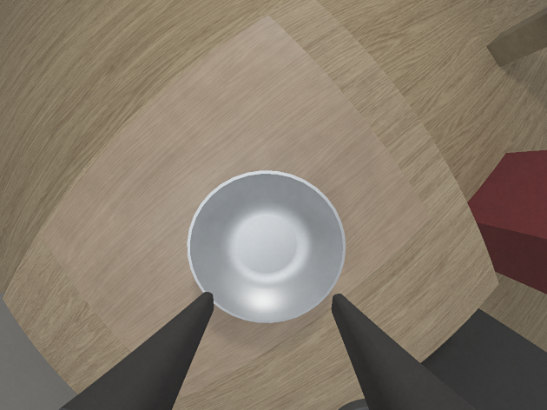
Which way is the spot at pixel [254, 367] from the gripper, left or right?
With respect to the fingers, the spot at pixel [254, 367] is located on the left.
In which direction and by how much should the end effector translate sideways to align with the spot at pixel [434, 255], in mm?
The side offset from the fingertips to the spot at pixel [434, 255] works out to 222 mm to the right.
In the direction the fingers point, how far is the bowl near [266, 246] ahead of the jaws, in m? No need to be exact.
Measured along the approach axis, the fingertips are short of the bowl near [266, 246] by 0.13 m.
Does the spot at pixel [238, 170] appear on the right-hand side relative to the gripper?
No
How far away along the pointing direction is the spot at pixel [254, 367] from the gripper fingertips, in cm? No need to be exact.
Along the tool axis, the spot at pixel [254, 367] sits beyond the tool tip by 13 cm.
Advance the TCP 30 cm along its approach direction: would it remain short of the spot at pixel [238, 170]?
No
